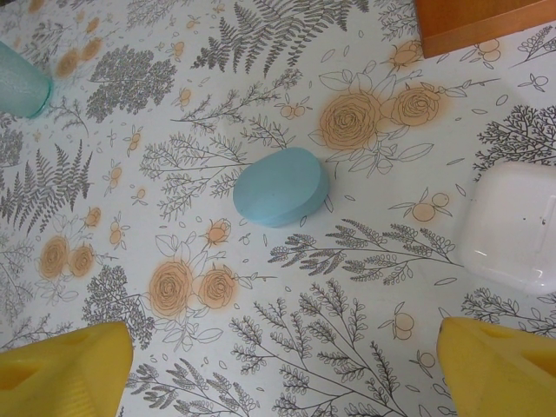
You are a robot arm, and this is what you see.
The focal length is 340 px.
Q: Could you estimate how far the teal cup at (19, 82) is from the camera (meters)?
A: about 0.361 meters
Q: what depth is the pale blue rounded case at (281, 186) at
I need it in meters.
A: about 0.201 meters
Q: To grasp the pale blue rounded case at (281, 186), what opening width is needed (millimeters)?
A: about 59 millimeters
